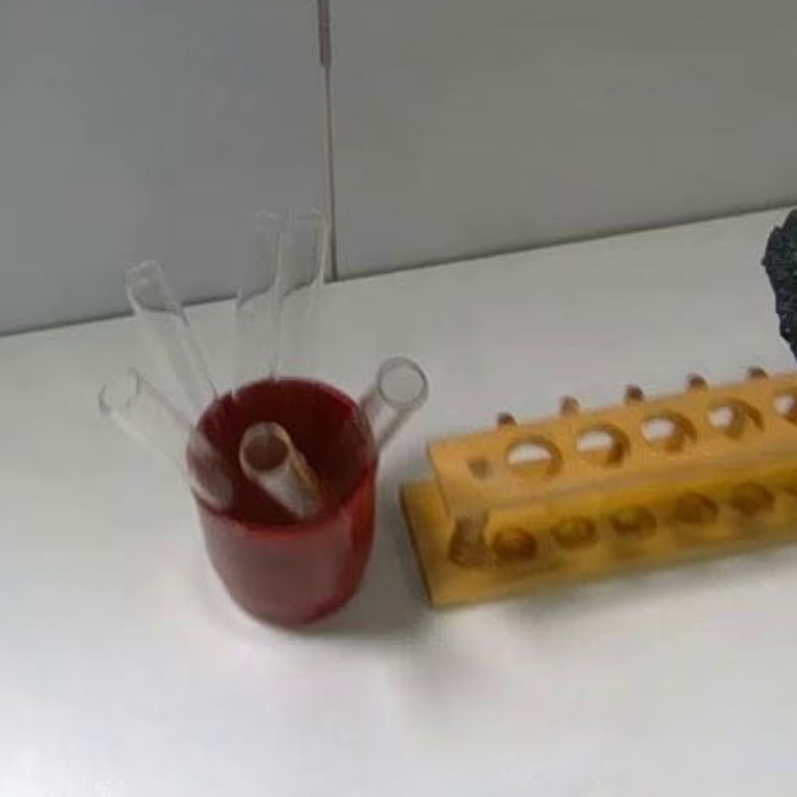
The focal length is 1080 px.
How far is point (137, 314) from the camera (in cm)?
62.8
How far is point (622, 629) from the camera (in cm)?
48.1
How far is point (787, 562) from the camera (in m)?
0.497
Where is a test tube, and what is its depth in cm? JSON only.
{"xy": [154, 305], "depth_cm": 63.8}
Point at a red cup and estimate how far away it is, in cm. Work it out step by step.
Location: (287, 559)
Endpoints: (283, 379), (283, 624)
Size in pixels = 624 − 379 = 245 px
Actual size ≈ 11.1 cm
Distance from the camera = focal length × actual size / size in pixels = 1080 × 11.1 / 245 = 48.9 cm
